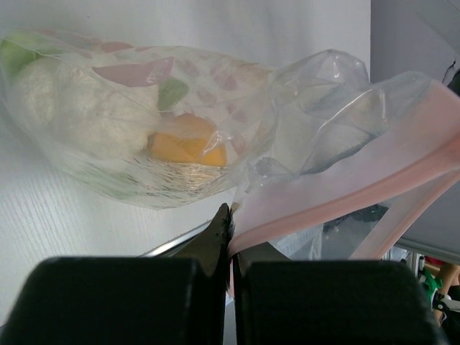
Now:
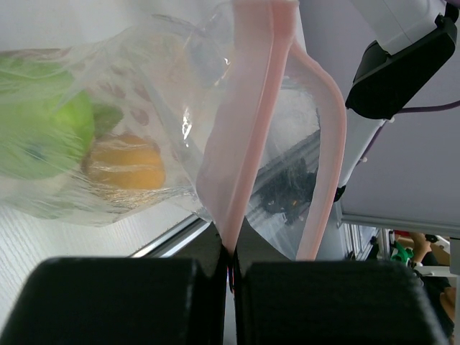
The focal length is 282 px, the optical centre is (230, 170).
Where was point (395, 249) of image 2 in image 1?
[423, 276]
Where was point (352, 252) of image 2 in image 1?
hidden
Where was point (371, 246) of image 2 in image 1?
hidden
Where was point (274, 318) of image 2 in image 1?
on the gripper
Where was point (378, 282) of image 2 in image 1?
on the gripper
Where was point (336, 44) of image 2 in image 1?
[404, 51]
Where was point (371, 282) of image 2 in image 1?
on the gripper
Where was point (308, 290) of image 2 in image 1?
on the gripper
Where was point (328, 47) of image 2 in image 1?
[395, 53]
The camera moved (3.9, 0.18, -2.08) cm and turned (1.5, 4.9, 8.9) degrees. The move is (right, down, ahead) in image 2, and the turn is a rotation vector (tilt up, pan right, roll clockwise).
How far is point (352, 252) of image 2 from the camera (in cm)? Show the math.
In image 1: hidden, so can't triangulate
Estimated depth ≈ 102.6 cm
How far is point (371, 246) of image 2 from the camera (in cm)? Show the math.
In image 1: hidden, so can't triangulate
Estimated depth ≈ 121.2 cm
